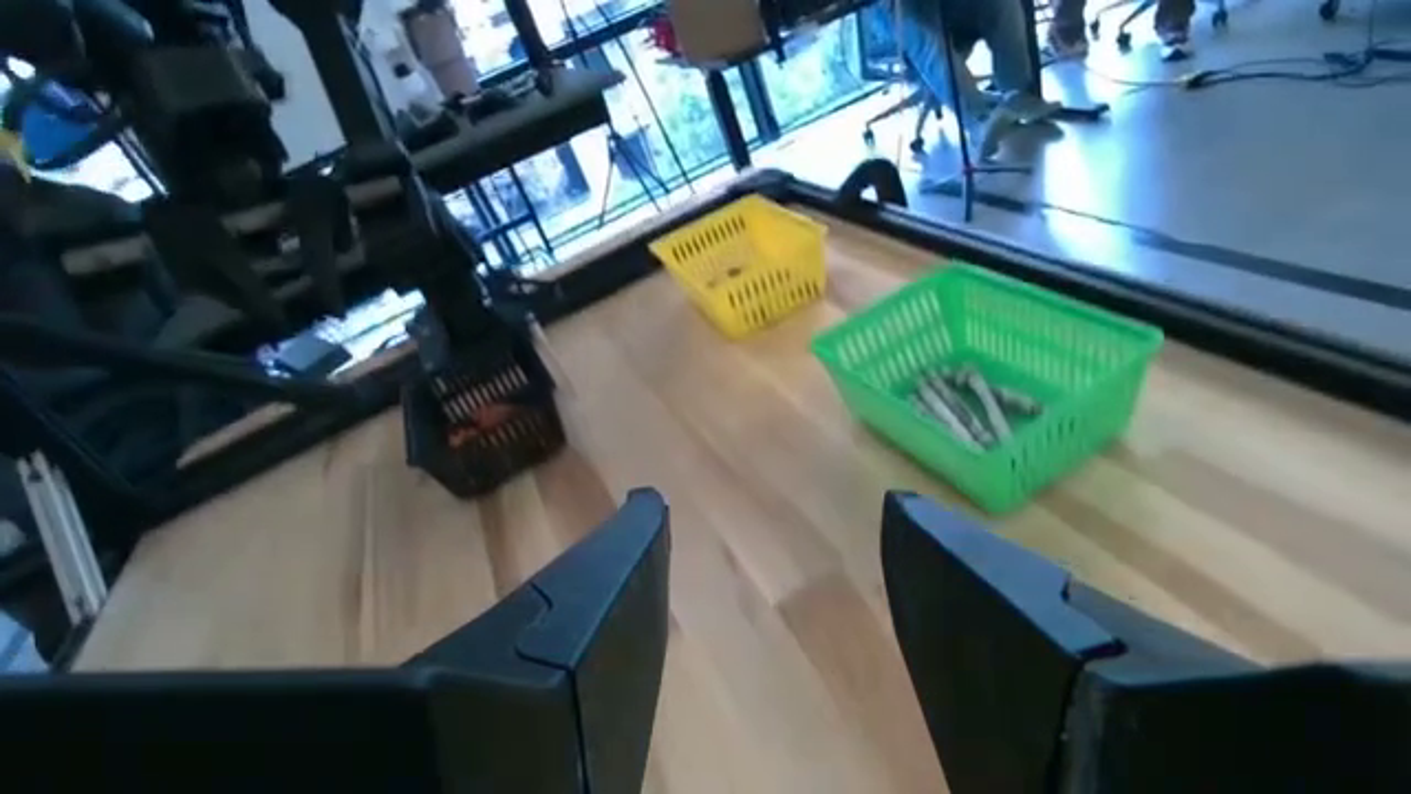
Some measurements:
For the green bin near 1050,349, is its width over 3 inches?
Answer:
yes
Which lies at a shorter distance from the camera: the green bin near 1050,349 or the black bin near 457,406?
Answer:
the green bin
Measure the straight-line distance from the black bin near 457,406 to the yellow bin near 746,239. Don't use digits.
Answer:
twelve inches
